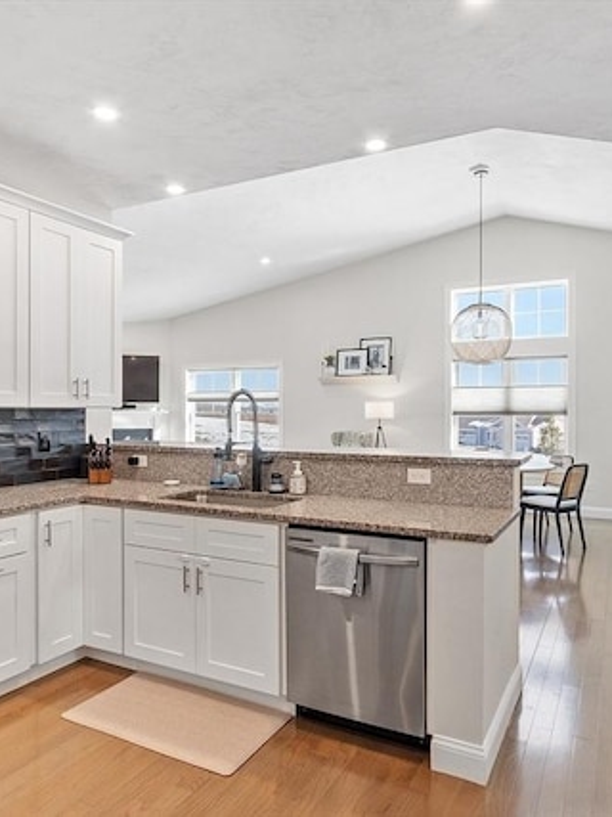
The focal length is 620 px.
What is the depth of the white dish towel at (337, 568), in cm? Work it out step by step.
Opposite edges: (337, 547), (337, 595)
Real size: about 19.6 cm
Size in the image = 595 - 547 = 48 px
Depth = focal length * real size / size in the image = 620 * 19.6 / 48 = 253.2 cm
